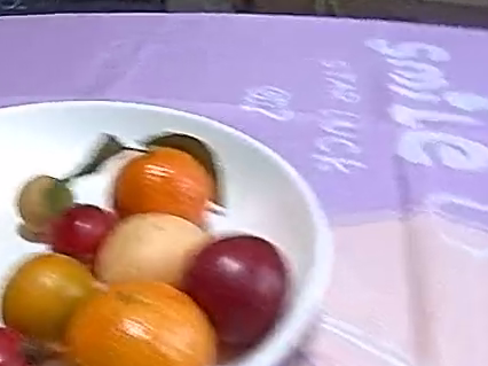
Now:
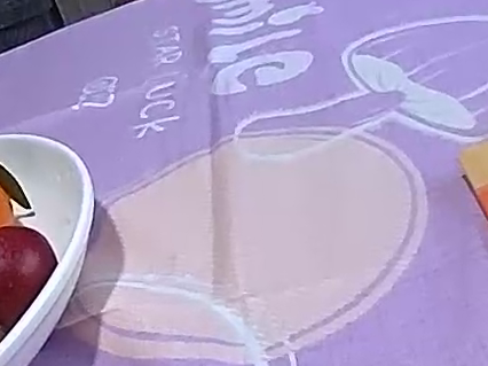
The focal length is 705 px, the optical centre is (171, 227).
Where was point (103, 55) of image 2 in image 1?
[268, 62]
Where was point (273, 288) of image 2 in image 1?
out of view
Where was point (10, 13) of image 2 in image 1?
out of view
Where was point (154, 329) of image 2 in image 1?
out of view
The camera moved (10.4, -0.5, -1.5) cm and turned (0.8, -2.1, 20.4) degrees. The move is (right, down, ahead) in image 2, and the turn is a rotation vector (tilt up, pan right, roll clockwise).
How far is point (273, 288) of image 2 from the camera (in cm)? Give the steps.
Same point in image 1: out of view, so can't triangulate
Depth by eye ≈ 26.4 cm
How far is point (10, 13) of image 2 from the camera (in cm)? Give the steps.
Same point in image 1: out of view, so can't triangulate
Depth by eye ≈ 136.3 cm
